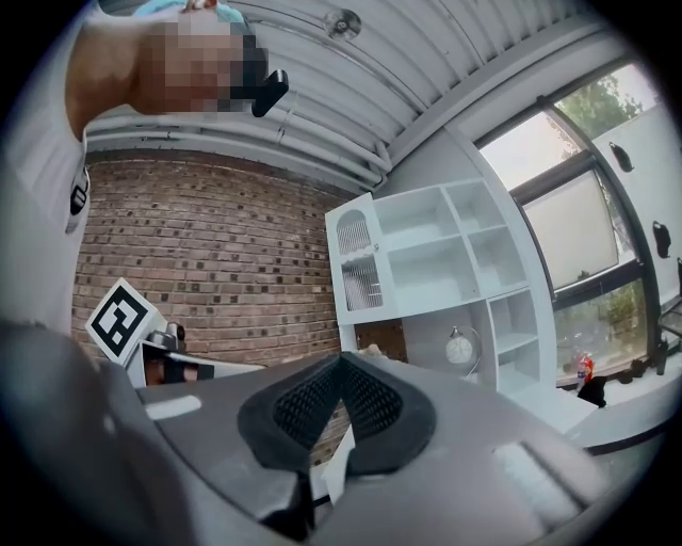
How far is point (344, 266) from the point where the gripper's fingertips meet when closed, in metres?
0.740

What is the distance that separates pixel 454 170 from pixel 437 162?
20.2cm

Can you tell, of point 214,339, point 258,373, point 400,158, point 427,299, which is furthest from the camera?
point 400,158

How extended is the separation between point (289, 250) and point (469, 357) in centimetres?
117.8

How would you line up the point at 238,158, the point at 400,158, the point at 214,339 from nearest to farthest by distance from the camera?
the point at 214,339, the point at 238,158, the point at 400,158

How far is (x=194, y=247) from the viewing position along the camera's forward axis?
27.57 inches

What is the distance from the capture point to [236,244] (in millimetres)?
844

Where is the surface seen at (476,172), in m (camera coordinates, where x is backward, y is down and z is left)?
(-0.880, -0.727, -1.010)

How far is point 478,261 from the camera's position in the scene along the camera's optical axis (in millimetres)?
811

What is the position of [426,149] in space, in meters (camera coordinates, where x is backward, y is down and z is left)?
(-1.239, -1.160, -0.824)

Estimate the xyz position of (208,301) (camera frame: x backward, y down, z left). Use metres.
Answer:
(-0.673, 0.162, 0.679)

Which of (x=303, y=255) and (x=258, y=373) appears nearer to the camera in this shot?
(x=258, y=373)

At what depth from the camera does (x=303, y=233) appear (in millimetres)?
1131

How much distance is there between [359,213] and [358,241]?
0.564 feet

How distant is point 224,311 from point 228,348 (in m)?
0.185

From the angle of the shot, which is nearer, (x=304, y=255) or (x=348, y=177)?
(x=304, y=255)

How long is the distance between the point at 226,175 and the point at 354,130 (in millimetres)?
1257

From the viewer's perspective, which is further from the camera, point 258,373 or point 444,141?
point 444,141

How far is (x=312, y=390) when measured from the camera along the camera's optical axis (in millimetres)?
79

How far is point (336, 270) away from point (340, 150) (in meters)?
1.142

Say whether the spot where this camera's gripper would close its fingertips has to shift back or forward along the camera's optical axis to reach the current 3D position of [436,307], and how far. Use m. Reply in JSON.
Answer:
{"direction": "forward", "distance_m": 0.546}

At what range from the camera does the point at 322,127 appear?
95.4 cm

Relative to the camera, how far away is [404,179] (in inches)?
57.30

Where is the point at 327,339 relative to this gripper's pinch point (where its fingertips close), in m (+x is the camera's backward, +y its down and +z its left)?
(-0.861, 0.392, 0.082)

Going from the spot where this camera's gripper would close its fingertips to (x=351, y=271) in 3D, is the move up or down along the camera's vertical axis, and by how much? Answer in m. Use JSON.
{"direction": "up", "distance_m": 0.043}

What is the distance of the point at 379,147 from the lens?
4.703ft

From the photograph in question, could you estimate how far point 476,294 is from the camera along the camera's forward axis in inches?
24.58
